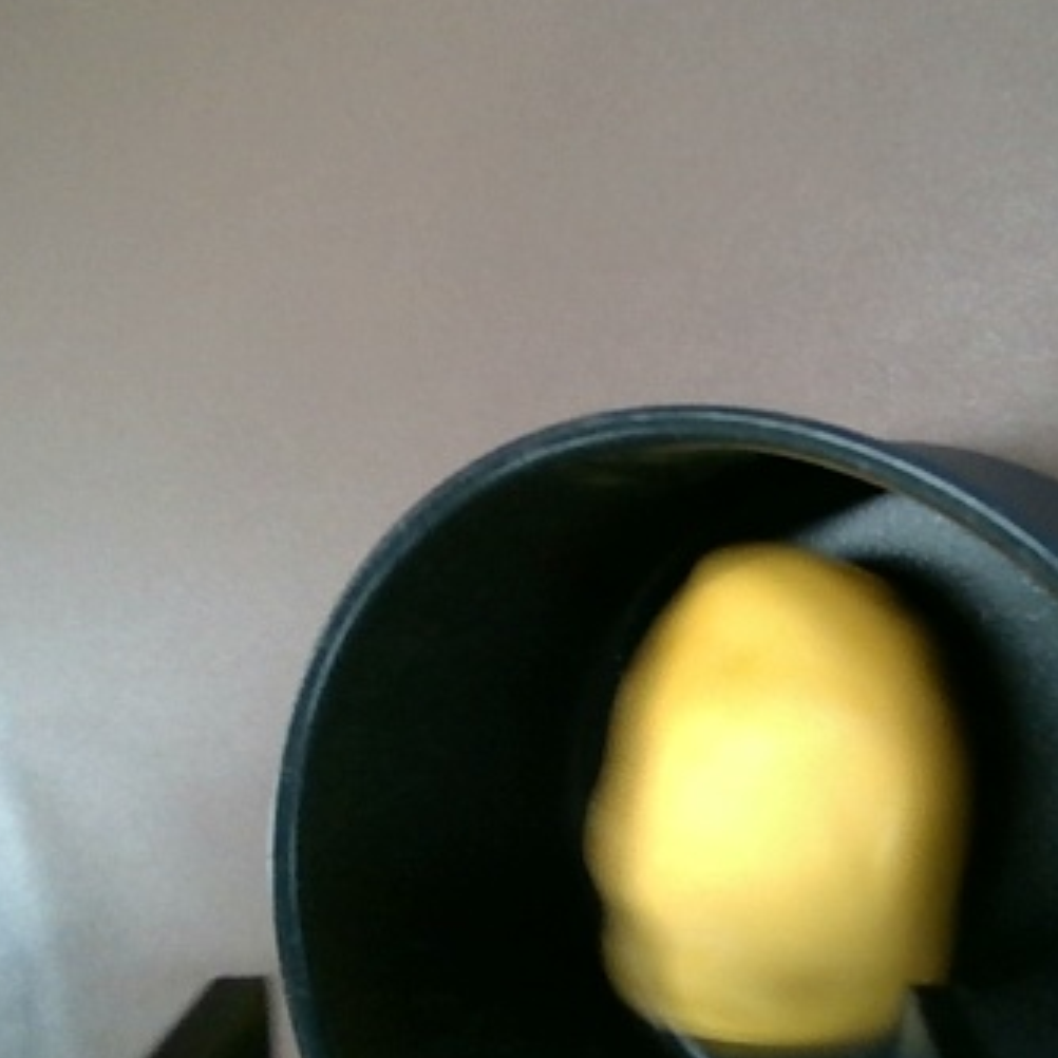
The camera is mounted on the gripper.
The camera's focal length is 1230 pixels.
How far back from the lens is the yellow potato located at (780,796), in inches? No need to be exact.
about 8 in
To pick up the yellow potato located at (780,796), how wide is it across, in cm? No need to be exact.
about 7 cm
